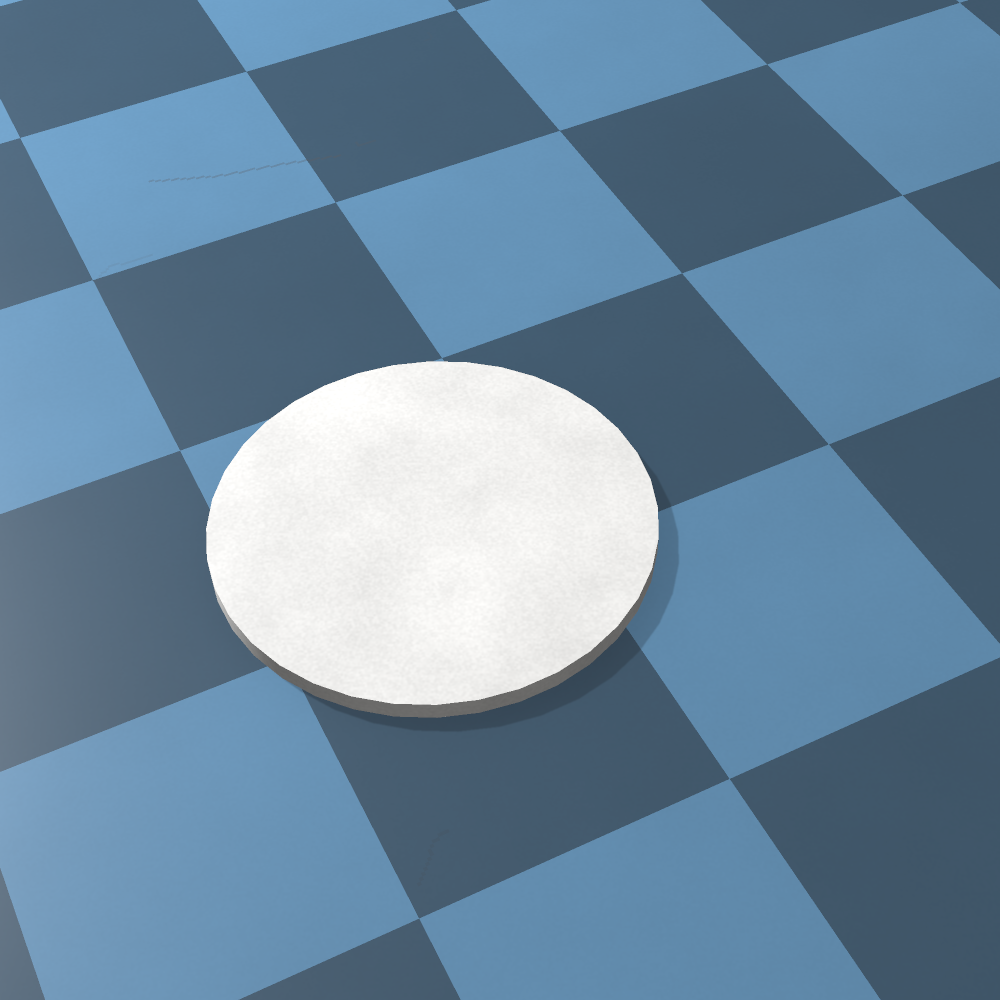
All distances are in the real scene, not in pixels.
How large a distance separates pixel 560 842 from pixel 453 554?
2.49 inches

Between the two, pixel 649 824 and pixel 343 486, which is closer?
pixel 649 824

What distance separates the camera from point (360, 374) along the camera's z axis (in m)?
0.366

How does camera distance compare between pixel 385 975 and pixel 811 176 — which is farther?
pixel 811 176

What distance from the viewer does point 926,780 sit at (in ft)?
0.993

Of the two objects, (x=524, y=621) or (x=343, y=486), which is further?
(x=343, y=486)

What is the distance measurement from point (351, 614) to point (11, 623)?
65mm

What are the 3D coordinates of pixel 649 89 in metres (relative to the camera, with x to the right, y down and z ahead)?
(0.037, -0.103, 0.438)

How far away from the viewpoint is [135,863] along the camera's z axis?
295mm

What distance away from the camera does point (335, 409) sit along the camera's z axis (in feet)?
1.181

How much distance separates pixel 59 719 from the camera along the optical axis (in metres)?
0.315

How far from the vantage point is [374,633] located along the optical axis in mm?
321

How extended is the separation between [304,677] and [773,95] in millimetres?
206

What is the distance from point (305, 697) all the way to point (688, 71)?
20.8 centimetres

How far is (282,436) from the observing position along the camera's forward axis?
1.165 ft

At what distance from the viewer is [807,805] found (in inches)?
11.81

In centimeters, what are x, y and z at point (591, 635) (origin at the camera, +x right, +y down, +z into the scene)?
(1.7, 2.5, 32.0)
